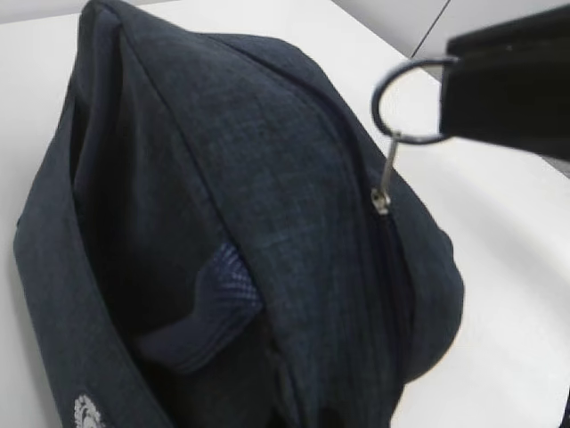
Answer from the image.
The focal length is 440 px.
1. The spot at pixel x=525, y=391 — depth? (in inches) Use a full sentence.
The camera sees the spot at pixel x=525, y=391 at a depth of 14.8 inches.
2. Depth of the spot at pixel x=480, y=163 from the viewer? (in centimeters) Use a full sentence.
The camera sees the spot at pixel x=480, y=163 at a depth of 50.7 centimeters.
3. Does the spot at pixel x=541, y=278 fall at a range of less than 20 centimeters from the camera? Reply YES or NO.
NO.
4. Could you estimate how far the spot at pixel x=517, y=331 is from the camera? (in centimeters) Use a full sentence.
In camera coordinates, the spot at pixel x=517, y=331 has a depth of 40.5 centimeters.
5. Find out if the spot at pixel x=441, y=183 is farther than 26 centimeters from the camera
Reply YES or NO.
YES.
